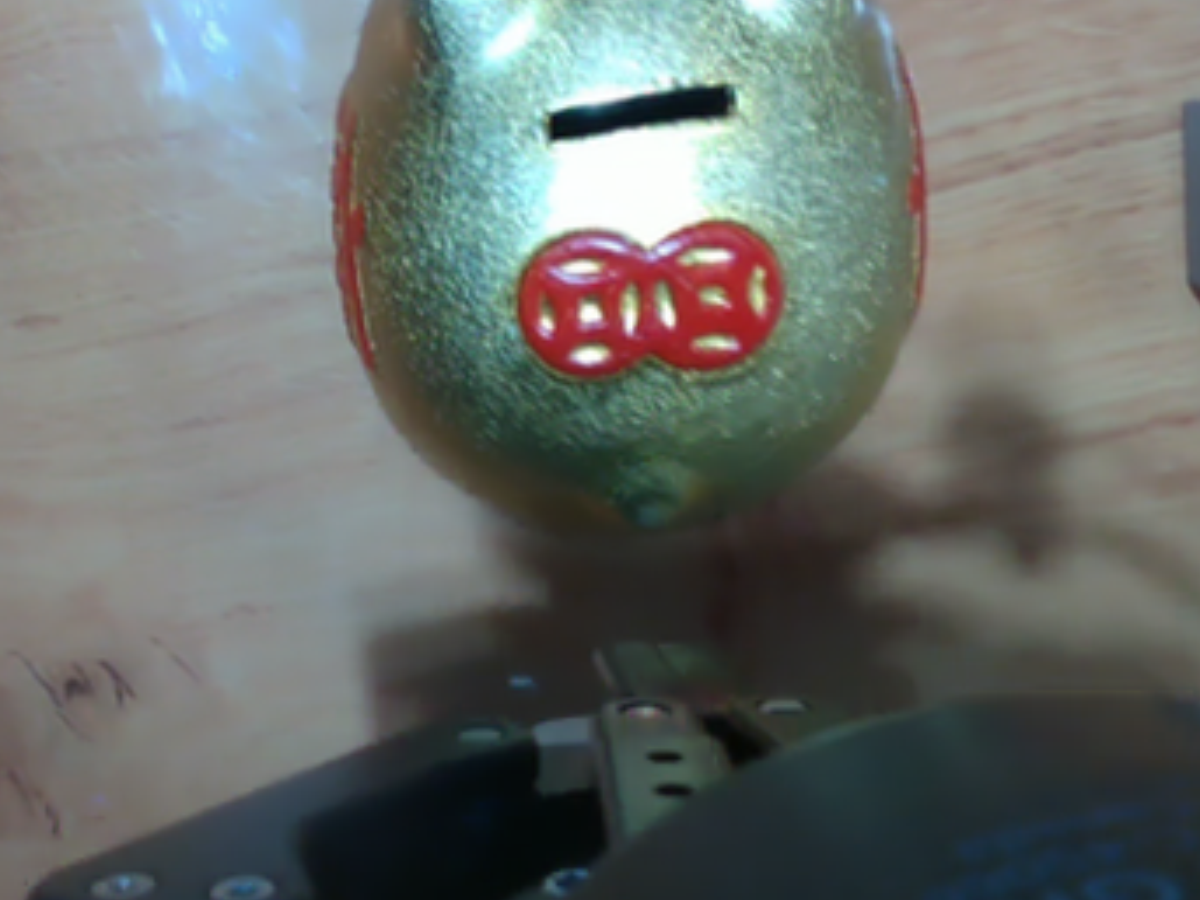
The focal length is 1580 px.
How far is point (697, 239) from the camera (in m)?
0.30
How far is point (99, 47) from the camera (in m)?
0.43
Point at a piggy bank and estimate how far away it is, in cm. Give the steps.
Location: (631, 141)
Edges: (337, 168), (921, 168)
Apparent size = 921 - 337 = 584 px
True size ≈ 12.1 cm
Depth = focal length · true size / apparent size = 1580 · 12.1 / 584 = 32.7 cm
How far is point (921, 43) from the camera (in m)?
0.42
